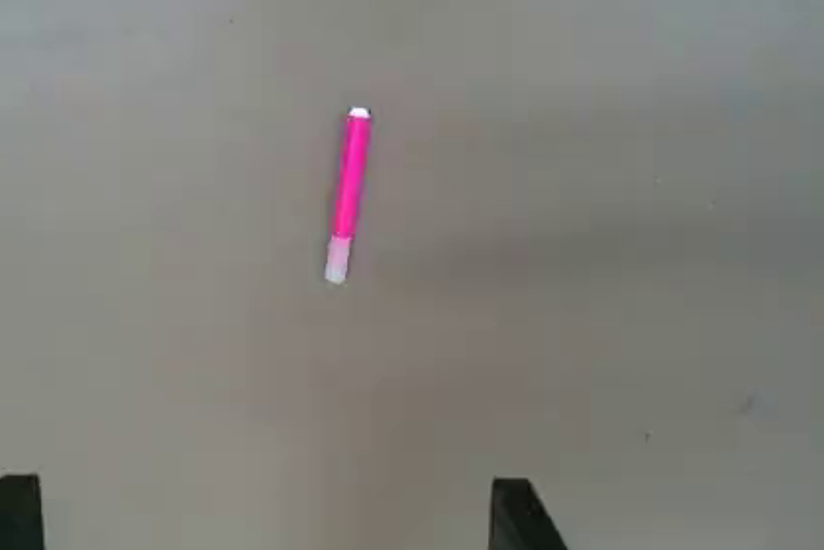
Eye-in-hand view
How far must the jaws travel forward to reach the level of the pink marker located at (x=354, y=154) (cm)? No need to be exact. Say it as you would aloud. forty-one centimetres
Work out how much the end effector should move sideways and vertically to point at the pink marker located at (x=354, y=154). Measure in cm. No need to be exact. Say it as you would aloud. right by three centimetres / up by six centimetres
